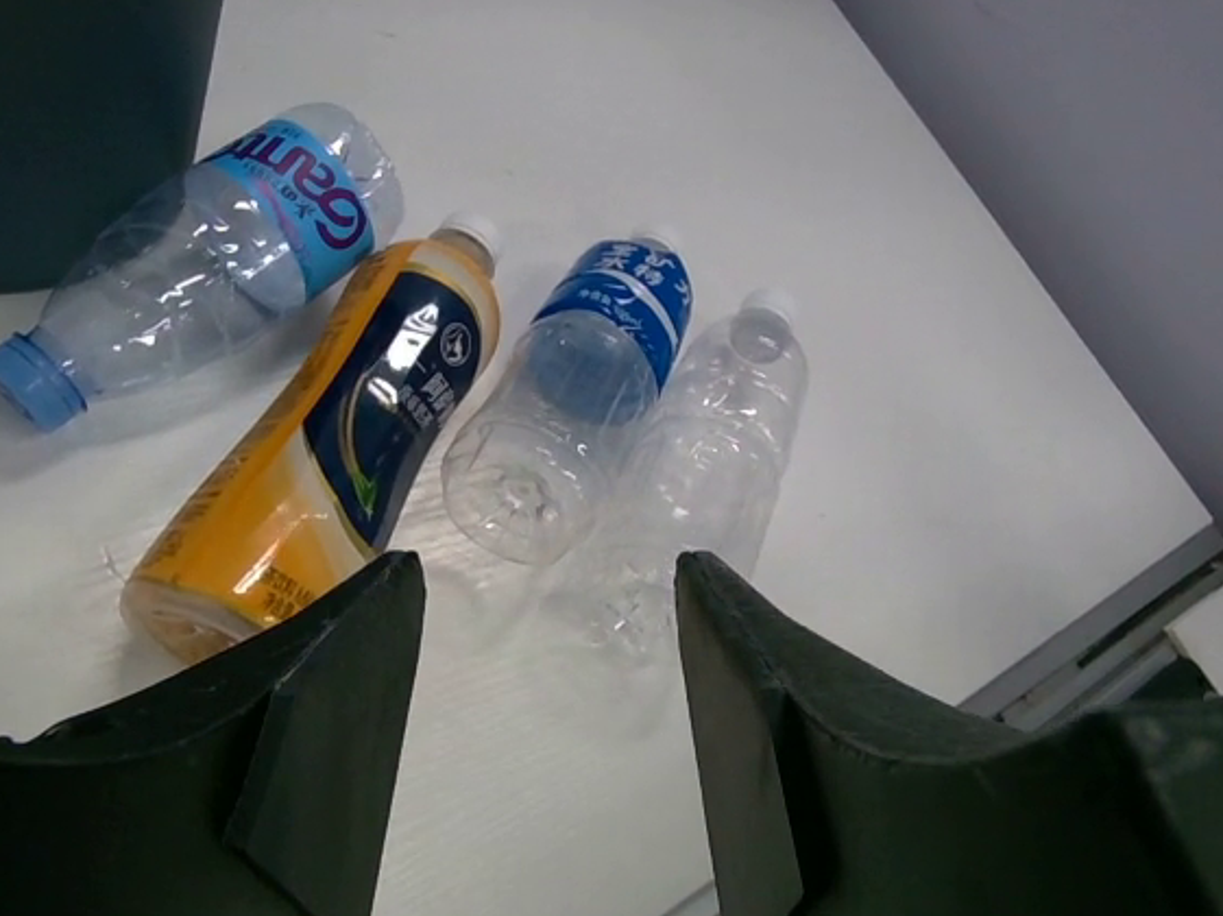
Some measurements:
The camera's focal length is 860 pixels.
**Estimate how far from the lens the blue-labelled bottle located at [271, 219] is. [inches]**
Around 11.9 in.

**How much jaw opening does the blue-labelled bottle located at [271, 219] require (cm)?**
About 5.9 cm, judging by the image.

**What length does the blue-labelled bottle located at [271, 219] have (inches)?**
Somewhere around 6.2 in.

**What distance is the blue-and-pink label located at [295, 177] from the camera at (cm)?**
The blue-and-pink label located at [295, 177] sits about 30.9 cm away.

